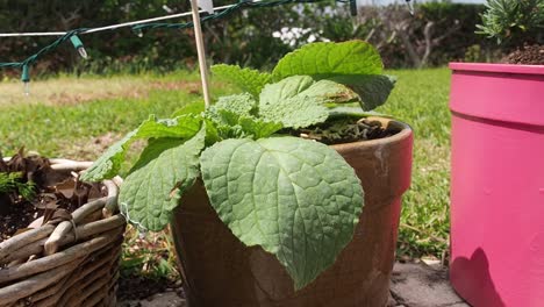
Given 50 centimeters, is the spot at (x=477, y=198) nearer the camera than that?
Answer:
No.
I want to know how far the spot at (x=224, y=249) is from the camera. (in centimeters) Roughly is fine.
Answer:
About 109 centimeters.
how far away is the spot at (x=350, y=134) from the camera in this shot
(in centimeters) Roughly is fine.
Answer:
About 118 centimeters.
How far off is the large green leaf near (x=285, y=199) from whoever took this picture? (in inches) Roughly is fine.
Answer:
About 38 inches.
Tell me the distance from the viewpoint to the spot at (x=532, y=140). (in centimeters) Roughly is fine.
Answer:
About 113 centimeters.
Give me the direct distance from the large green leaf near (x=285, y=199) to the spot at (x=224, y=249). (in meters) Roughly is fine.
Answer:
About 0.15 meters.
